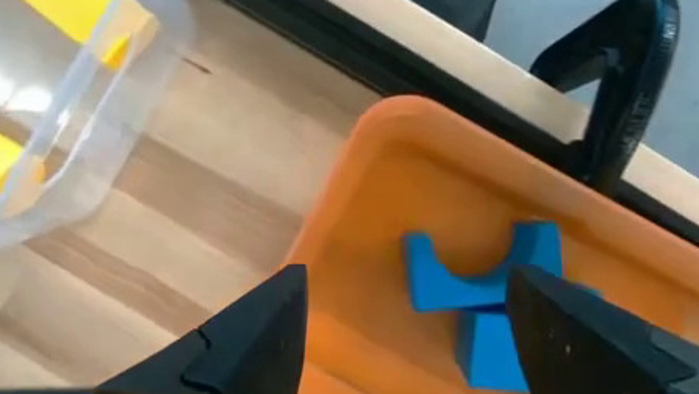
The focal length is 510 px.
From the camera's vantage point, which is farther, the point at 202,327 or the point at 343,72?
the point at 343,72

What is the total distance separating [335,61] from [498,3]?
987 millimetres

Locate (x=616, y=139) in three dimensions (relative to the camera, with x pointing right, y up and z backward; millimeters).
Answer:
(103, 22, -192)

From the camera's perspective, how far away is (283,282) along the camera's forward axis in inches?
3.82

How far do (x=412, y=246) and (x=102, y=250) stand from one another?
0.141 metres

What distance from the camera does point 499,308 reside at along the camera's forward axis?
0.211 m

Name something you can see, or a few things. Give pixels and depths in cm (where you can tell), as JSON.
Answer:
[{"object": "clear tub", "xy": [11, 86]}, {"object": "orange tub", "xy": [371, 304], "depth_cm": 23.5}]

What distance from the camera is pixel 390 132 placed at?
22.0 cm

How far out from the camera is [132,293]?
9.26 inches

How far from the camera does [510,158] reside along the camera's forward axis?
172 millimetres

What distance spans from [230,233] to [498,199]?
123 millimetres

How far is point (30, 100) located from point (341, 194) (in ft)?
0.488

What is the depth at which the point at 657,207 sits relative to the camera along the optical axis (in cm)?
22.7

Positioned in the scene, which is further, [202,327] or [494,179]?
[494,179]

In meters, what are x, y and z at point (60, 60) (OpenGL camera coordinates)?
(-0.132, 0.063, -0.234)

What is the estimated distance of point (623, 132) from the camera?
0.623 feet

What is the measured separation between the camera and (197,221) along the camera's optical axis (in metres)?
0.235

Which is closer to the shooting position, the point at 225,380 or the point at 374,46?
the point at 225,380
